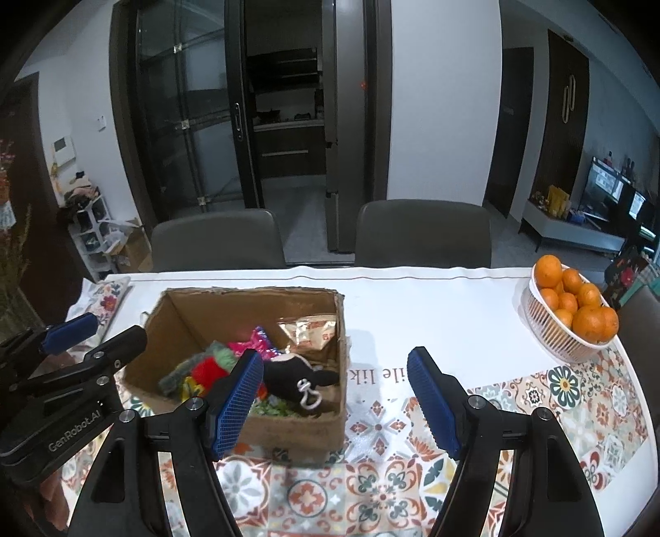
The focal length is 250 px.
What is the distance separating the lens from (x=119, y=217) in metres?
1.266

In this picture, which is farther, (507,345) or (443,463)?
(507,345)

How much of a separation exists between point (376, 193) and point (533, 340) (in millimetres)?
1074

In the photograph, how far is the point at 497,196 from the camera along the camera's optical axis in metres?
2.454

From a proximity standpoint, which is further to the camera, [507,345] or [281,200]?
[281,200]

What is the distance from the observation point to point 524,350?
14.32 inches

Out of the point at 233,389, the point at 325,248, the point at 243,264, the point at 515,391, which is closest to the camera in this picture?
the point at 233,389

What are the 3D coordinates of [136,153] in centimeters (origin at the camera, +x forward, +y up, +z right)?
(107.6, 82.7, -123.9)

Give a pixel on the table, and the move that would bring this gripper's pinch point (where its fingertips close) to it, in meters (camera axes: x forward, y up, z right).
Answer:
(433, 302), offset (0.339, 0.002, 0.193)

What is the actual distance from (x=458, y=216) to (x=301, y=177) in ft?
9.394

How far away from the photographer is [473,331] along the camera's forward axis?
1.346 feet

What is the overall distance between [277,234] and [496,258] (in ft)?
6.297

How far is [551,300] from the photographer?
0.370 meters

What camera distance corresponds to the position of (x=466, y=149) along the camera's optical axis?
3.473ft

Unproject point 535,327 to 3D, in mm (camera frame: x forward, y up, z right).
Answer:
(392, -87, 409)

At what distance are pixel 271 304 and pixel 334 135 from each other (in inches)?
51.73

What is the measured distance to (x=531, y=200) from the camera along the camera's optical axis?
73.58 inches

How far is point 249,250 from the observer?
0.556 meters

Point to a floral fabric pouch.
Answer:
[109,300]
